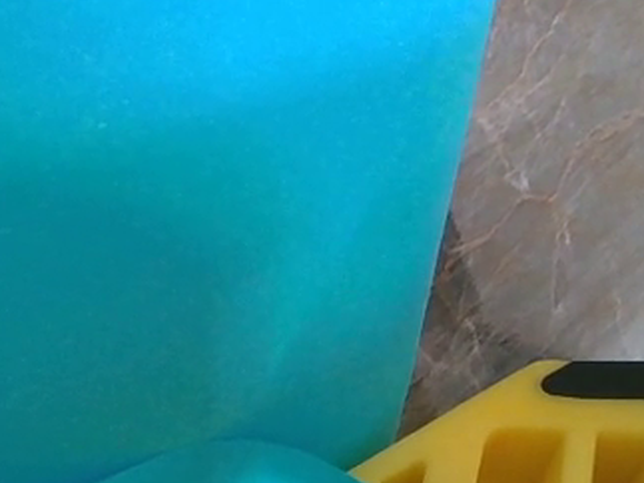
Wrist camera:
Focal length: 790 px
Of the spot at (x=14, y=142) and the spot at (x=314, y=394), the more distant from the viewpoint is the spot at (x=314, y=394).
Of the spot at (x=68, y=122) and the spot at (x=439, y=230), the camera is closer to the spot at (x=68, y=122).
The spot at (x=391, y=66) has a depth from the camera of 3.5 inches.
